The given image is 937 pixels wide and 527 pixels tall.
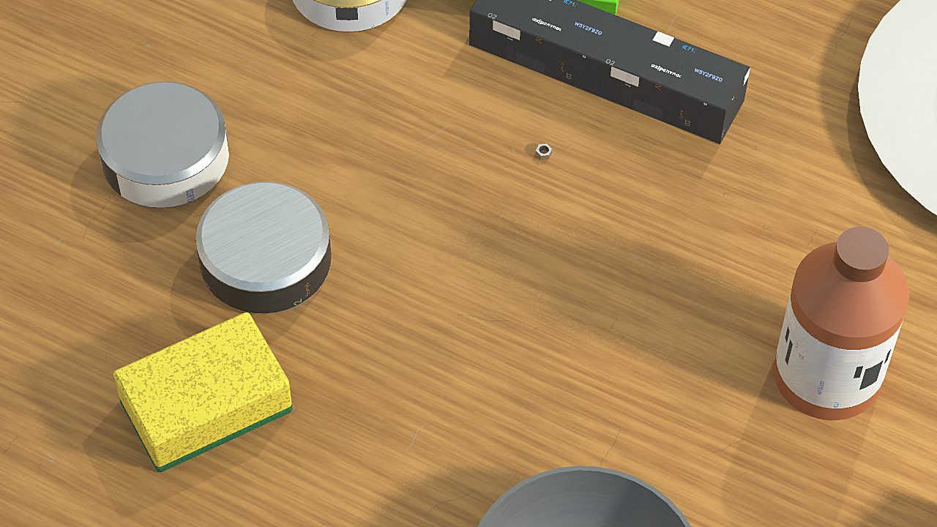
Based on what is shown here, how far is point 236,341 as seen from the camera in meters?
1.324

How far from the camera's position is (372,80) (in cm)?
148.4

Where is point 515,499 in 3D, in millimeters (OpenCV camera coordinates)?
(28, 139, 1266)

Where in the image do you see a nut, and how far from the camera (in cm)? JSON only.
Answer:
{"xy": [543, 155], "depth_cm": 144.2}

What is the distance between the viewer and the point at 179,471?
131.5 centimetres

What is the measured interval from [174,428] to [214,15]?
1.162ft

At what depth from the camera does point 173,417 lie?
129.4 cm

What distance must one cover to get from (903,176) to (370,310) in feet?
1.189

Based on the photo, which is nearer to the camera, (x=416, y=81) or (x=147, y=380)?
(x=147, y=380)

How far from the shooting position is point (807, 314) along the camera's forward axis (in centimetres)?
126.3

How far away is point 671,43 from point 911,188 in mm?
187

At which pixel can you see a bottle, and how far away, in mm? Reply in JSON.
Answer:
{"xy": [841, 326], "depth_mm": 1254}

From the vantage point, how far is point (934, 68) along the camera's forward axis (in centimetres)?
148.4

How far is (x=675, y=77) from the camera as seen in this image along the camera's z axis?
143.8 centimetres

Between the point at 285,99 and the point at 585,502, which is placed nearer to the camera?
the point at 585,502

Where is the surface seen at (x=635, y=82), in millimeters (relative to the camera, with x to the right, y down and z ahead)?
(112, -122, 1445)

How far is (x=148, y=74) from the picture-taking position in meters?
1.486

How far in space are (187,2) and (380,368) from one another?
1.092 ft

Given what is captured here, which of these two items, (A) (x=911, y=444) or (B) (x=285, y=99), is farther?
(B) (x=285, y=99)
